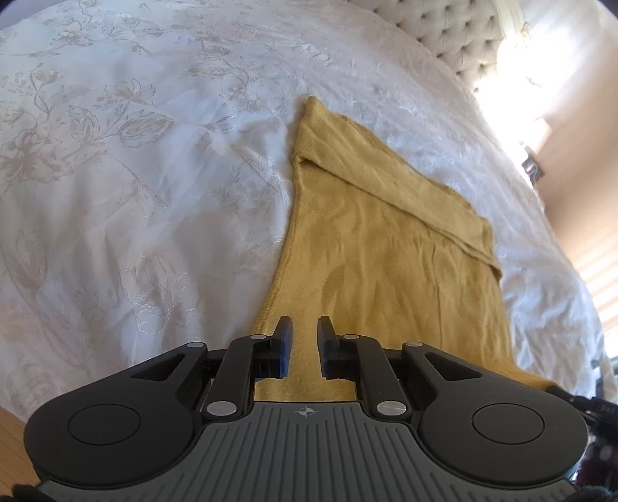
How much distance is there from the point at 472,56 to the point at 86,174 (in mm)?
1978

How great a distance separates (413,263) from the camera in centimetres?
33.1

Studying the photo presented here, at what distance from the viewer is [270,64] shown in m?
0.416

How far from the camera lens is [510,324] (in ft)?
1.341

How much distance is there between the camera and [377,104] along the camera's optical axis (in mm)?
549

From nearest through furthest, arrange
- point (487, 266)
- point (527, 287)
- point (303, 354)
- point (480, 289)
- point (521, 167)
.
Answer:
point (303, 354) < point (480, 289) < point (487, 266) < point (527, 287) < point (521, 167)

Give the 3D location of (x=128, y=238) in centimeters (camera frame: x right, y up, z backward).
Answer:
(-13.1, 1.3, -18.3)

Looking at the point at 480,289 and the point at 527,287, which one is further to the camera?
the point at 527,287

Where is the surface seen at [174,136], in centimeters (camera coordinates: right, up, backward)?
(-13.3, 12.1, -25.0)

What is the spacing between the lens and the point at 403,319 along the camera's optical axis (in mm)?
279

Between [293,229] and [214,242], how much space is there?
2.94 inches

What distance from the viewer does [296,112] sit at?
1.241ft

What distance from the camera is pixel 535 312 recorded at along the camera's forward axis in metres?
0.477

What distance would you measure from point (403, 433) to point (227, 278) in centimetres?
18.1

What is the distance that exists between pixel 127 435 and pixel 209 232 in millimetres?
194

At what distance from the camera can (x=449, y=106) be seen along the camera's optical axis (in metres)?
1.019

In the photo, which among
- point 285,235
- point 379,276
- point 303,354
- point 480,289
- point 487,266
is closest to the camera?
point 303,354

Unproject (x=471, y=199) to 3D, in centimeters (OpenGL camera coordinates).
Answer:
(36.4, 12.6, -54.6)

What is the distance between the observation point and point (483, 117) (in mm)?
1180

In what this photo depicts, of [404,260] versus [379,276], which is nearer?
[379,276]

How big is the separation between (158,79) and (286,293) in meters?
0.310

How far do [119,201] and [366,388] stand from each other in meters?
0.218
